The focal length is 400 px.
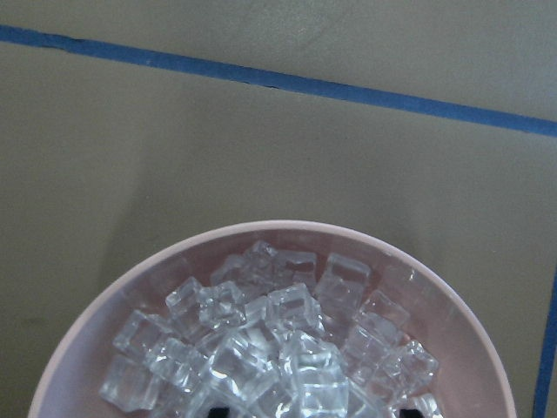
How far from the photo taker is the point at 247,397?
0.194 meters

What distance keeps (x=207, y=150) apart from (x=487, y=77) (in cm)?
18.9

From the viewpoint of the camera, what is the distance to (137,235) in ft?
0.828

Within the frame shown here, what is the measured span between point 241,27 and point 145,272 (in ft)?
0.558

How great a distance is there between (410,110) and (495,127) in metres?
0.059

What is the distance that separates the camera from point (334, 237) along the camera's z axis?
169 mm

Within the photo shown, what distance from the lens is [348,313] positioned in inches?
8.23

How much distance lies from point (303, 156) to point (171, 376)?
0.147 m

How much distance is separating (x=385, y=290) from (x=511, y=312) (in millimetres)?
122

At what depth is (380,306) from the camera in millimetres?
209

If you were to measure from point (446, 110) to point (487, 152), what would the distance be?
40 millimetres

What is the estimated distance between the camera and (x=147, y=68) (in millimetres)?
250

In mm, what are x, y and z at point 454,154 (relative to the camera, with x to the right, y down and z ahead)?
(115, -35, 264)

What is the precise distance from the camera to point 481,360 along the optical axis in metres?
0.173

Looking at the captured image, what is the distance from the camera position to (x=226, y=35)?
253 millimetres

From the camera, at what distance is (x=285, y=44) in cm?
25.5

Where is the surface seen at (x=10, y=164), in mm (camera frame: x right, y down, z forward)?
(-165, -27, 246)

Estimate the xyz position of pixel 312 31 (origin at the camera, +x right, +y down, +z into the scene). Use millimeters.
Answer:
(21, -112, 256)
